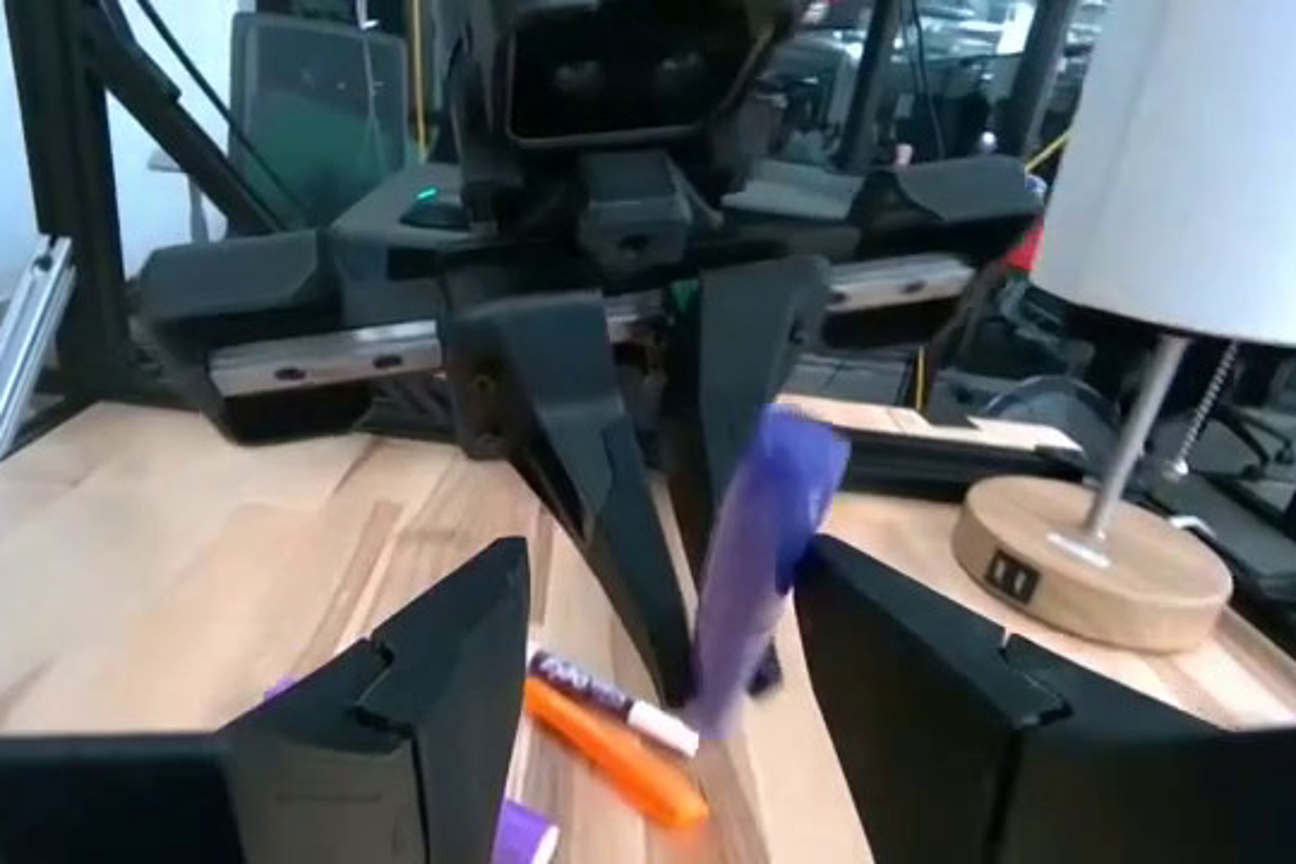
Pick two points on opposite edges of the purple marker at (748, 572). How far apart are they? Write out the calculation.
True size ≈ 1.1 cm
Opposite edges: (709, 556), (789, 590)
Apparent size = √((789 - 709)² + (590 - 556)²) = 87 px
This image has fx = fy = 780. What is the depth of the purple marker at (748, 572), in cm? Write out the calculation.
Depth = focal length × true size / apparent size = 780 × 1.1 / 87 = 9.9 cm
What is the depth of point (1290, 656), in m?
0.419
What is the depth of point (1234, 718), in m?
0.366
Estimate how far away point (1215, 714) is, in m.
0.368
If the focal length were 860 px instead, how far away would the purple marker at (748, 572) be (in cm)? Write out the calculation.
Depth = focal length × true size / apparent size = 860 × 1.1 / 87 = 10.9 cm
